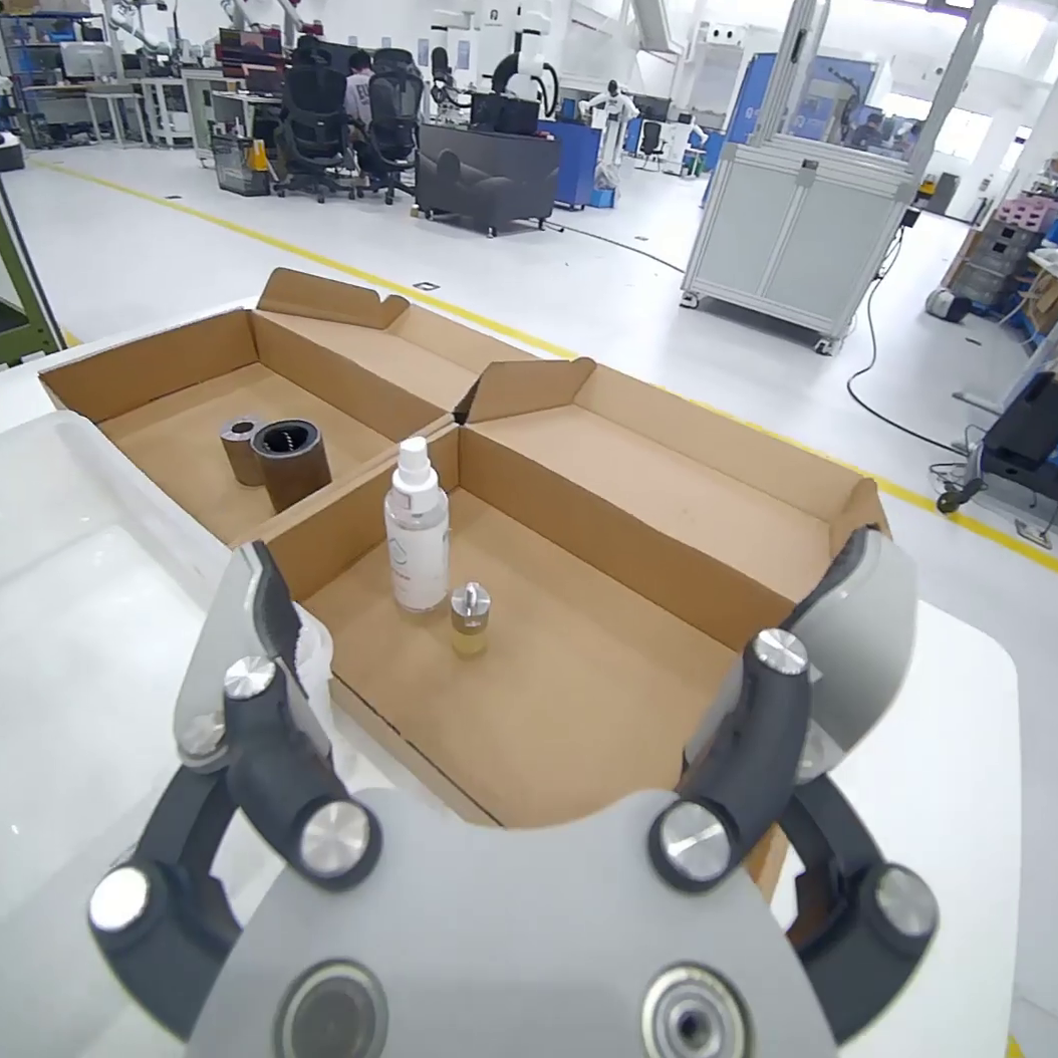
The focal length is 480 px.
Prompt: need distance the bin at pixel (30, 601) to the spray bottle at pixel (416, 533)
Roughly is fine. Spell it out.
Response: twenty-nine centimetres

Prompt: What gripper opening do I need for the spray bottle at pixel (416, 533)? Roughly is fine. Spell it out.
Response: four centimetres

